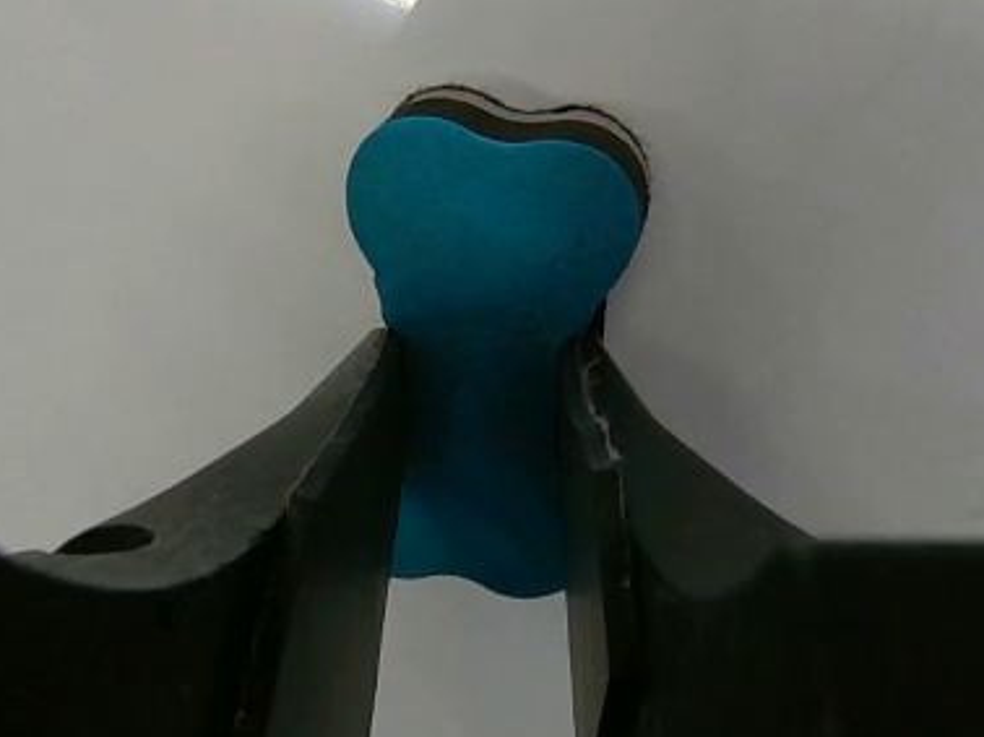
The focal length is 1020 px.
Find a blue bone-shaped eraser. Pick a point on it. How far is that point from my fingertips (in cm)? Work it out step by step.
Where the fingertips would meet: pixel (483, 356), depth ≈ 14.9 cm
Blue bone-shaped eraser: pixel (488, 230), depth ≈ 12.9 cm
Ahead = object depth − fingertip depth = 12.9 − 14.9 = -2.0 cm
Right of the fingertips ≈ 0.1 cm
Down from the fingertips ≈ -1.8 cm
Total distance = √(ahead² + right² + down²) = √((-2.0)² + 0.1² + (-1.8)²) = 2.7 cm
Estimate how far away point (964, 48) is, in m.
0.14
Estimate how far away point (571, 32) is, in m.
0.15
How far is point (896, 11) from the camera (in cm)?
14.1
